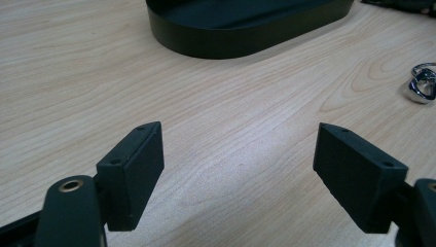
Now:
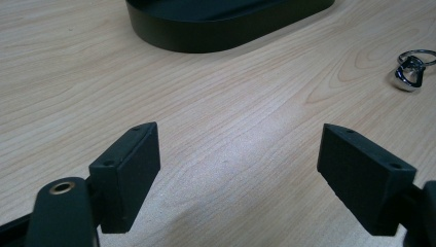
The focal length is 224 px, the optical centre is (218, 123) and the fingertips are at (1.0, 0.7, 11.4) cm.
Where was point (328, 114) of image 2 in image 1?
[341, 123]
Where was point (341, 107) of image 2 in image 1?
[354, 117]
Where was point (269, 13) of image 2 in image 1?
[285, 23]
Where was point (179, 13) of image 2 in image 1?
[196, 20]
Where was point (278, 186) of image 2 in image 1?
[291, 191]
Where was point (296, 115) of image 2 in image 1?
[309, 123]
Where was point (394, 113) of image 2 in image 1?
[407, 125]
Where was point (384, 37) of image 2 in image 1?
[398, 49]
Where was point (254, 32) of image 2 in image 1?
[269, 40]
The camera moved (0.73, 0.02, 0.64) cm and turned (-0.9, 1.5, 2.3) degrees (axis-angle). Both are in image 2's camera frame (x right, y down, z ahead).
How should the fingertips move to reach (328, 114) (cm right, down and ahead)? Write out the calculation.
Same point in image 1: (341, 123)
Lens distortion: small
Without the rotation = (341, 123) rotated by (0.9, -1.5, -2.3) degrees = (333, 115)
Parallax in x = 333 - 328 = 5 px, too small to triangulate
Estimated depth ≈ 16.8 cm
Right of the camera = (x - centre x) × depth / focal length = (328 - 218) × 16.8 / 224 = 8.2 cm
Down from the camera = (y - centre y) × depth / focal length = (114 - 123) × 16.8 / 224 = -0.7 cm
From the fingertips = (right, down, depth) - fingertips = (8.2, -0.7, 16.8) - (1.0, 0.7, 11.4) = (7.2, -1.4, 5.4) cm
Would the fingertips close on that exact spot? no
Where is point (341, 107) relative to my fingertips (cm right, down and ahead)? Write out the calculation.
Same point in image 1: (354, 117)
Lens distortion: small
Without the rotation = (354, 117) rotated by (0.9, -1.5, -2.3) degrees = (346, 108)
Parallax in x = 346 - 341 = 5 px, too small to triangulate
Estimated depth ≈ 17.3 cm
Right of the camera = (x - centre x) × depth / focal length = (341 - 218) × 17.3 / 224 = 9.5 cm
Down from the camera = (y - centre y) × depth / focal length = (107 - 123) × 17.3 / 224 = -1.2 cm
From the fingertips = (right, down, depth) - fingertips = (9.5, -1.2, 17.3) - (1.0, 0.7, 11.4) = (8.5, -1.9, 5.9) cm
Would the fingertips close on that exact spot? no
